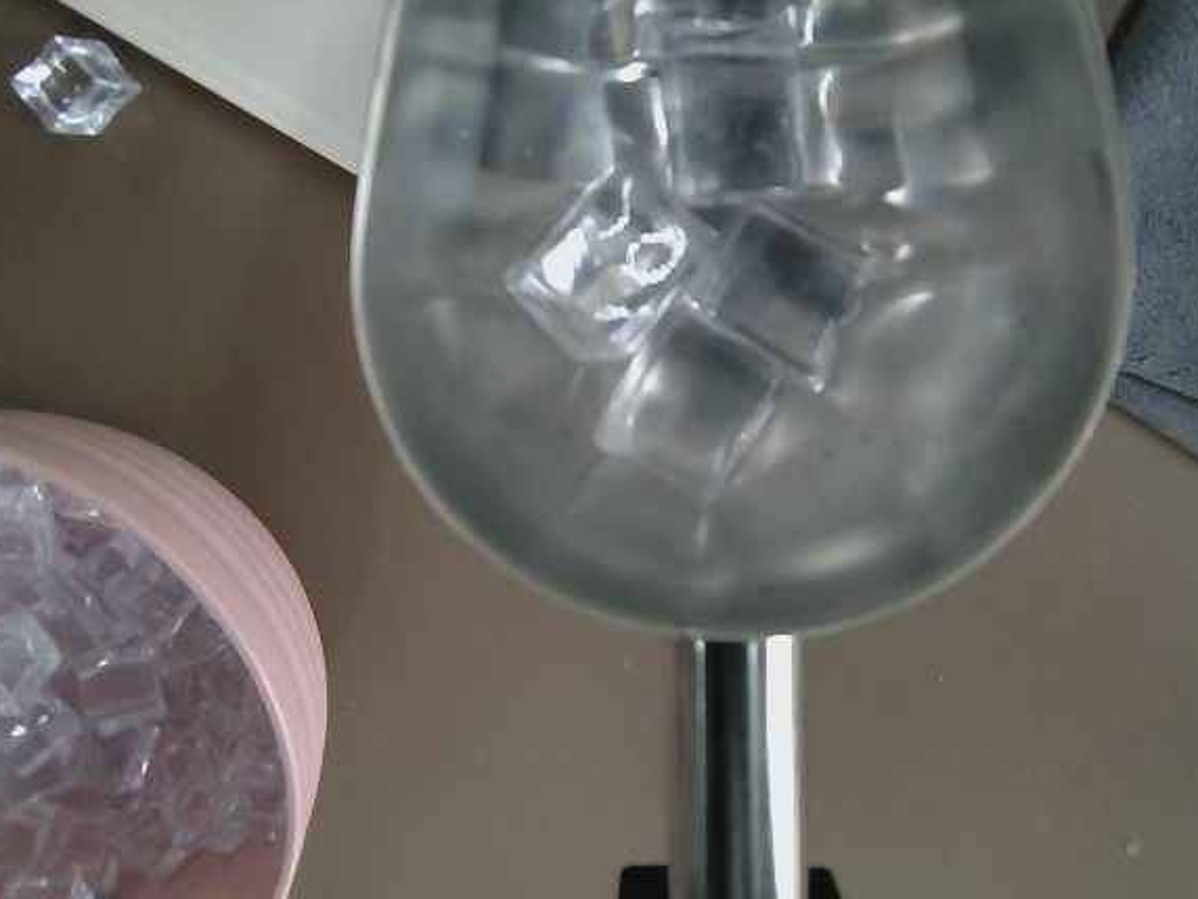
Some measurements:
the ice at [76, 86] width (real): 3.3 centimetres
